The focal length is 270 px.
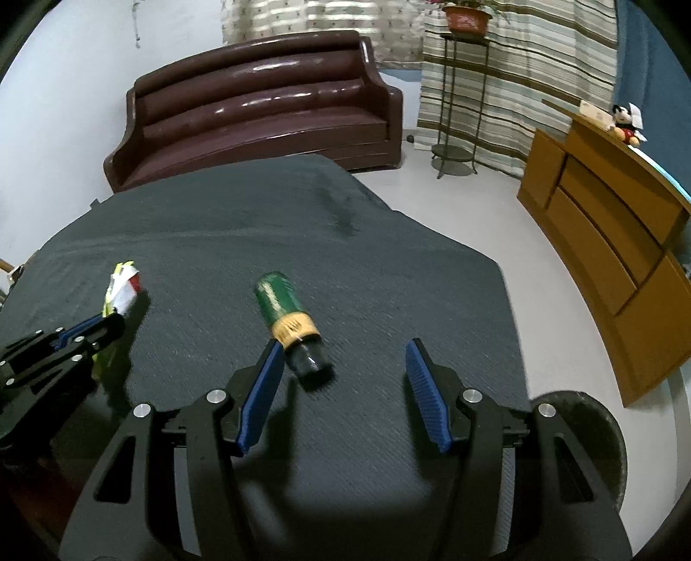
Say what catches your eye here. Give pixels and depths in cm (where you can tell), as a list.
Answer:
- dark tablecloth (388, 281): 17.6 cm
- green bottle (288, 320): 13.1 cm
- bin (605, 439)

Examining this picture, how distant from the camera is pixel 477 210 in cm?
121.3

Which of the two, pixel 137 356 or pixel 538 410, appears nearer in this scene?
pixel 538 410

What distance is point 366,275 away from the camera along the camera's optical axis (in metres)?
0.18

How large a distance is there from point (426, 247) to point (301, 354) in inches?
5.21

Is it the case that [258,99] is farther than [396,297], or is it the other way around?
[258,99]

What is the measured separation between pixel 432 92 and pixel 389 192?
91.0 centimetres

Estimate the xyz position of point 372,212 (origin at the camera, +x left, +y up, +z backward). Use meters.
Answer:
(-0.028, 0.072, -0.280)

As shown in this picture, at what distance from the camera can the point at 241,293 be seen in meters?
0.17

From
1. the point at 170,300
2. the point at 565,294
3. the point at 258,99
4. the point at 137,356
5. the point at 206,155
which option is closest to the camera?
the point at 137,356

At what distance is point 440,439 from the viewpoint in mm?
63

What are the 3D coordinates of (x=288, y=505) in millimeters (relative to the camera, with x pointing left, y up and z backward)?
(26, -102, -86)

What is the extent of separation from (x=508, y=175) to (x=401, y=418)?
6.307 ft

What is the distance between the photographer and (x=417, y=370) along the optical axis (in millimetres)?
96

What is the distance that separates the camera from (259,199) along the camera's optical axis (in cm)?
28.5

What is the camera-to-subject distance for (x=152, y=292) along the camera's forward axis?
0.565 ft

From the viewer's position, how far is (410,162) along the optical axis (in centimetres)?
157.6

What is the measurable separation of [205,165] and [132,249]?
1240 mm
